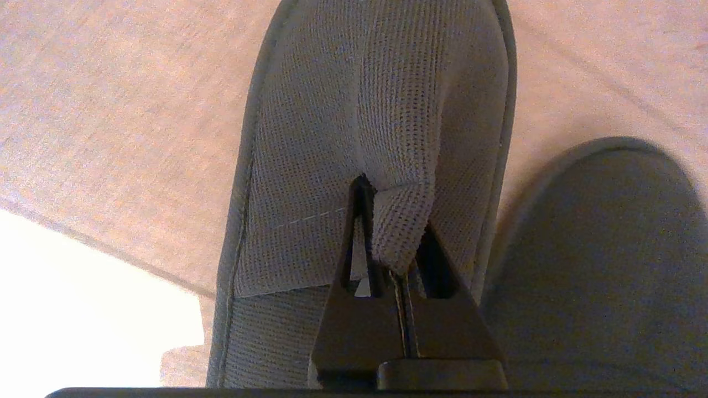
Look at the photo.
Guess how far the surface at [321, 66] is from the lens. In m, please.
0.134 m
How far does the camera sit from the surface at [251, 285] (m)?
0.133 m
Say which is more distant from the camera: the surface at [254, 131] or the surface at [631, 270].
the surface at [631, 270]
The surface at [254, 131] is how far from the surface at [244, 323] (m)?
0.074 m
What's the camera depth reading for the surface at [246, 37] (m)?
0.155 m
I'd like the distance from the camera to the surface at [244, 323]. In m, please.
0.135 m
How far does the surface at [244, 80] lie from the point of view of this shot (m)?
0.154 m
